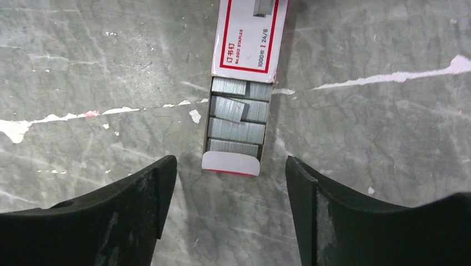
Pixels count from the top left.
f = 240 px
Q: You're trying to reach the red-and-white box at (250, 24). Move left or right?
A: Right
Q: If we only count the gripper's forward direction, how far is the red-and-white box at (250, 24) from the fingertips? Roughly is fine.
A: About 0.05 metres
